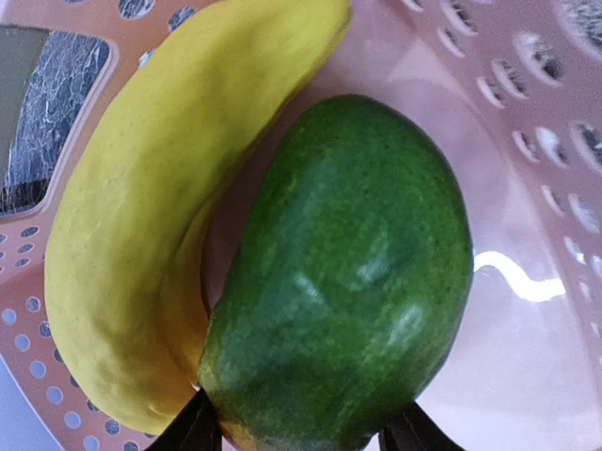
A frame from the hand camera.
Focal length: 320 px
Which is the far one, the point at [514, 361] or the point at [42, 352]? The point at [42, 352].
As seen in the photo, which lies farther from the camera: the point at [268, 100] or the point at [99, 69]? The point at [99, 69].
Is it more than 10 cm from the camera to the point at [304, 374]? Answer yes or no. No.
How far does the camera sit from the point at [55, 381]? 11.5 cm.
